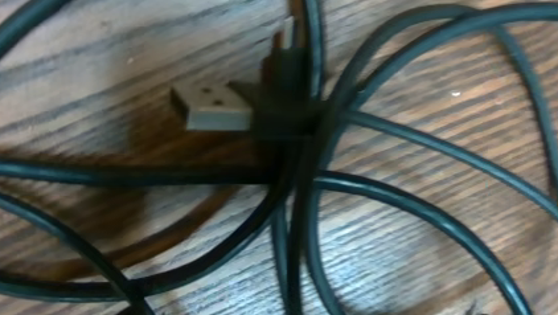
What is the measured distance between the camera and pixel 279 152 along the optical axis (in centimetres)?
11.5

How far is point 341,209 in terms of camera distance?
123 mm

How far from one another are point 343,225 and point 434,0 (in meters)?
0.067

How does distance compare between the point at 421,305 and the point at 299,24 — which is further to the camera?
the point at 421,305

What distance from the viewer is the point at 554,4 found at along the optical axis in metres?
0.112

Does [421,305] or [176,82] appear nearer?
[176,82]

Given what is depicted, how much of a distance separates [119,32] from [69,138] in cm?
2.8

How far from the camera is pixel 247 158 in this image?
4.54 inches

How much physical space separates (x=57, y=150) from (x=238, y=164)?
43mm

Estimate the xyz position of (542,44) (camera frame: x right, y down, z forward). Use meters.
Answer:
(0.078, -0.033, 0.122)

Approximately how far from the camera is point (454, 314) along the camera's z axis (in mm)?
139

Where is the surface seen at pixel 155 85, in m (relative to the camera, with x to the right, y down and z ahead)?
(-0.030, -0.017, 0.108)

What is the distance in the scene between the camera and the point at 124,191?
0.112m

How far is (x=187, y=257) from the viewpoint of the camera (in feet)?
0.390

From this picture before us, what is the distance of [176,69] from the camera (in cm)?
10.8

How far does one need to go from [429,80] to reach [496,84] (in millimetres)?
22

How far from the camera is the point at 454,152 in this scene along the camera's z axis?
0.122 meters

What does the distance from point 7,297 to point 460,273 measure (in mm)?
131

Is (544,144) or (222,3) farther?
(544,144)

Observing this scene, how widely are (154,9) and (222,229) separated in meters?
0.058

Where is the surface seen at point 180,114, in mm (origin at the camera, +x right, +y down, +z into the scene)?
(-23, -10, 106)
